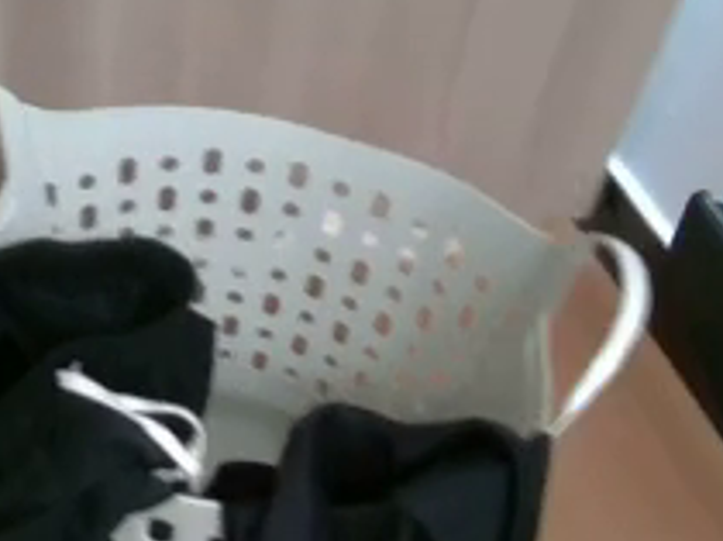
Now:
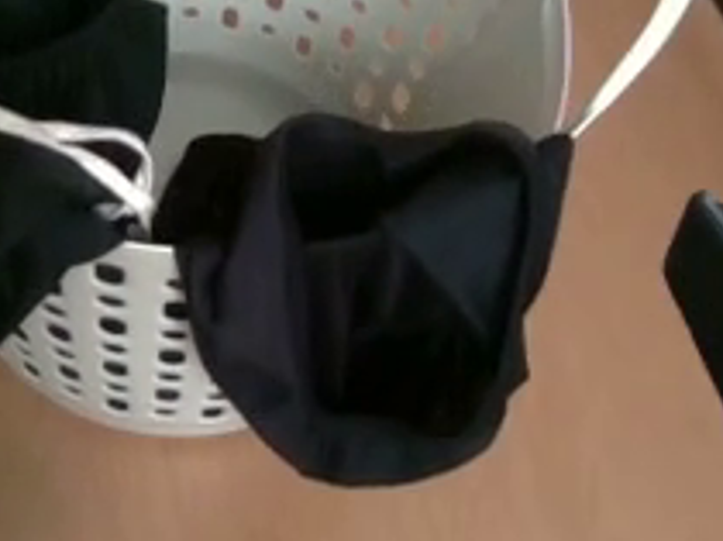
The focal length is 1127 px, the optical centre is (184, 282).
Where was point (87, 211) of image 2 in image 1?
[147, 472]
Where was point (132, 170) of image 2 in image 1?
[186, 439]
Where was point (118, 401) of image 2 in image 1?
out of view
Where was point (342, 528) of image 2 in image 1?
out of view
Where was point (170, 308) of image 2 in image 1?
out of view
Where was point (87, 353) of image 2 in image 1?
out of view
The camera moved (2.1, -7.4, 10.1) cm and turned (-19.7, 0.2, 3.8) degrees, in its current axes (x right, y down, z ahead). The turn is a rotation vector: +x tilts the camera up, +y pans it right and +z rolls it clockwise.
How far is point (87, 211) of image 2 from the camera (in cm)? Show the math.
Match in image 1: (147, 472)
Lens distortion: small
Without the rotation = (147, 472) rotated by (19.7, -0.2, -3.8) degrees = (143, 83)
Parallax in y = 83 - 211 = -128 px
Pixels from centre = 83 - 282 = -199 px
Depth = (focal length * move down - pixels from centre * move ahead) / parallax = (1127 * (-7.4) - (-199) * 10.1) / (-128) = (-8339.8 - (-2009.9)) / (-128) = -6329.9 / (-128) = 49.5 cm
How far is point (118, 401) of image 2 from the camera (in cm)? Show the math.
Match in image 1: out of view, so can't triangulate
Estimated depth: about 73.2 cm
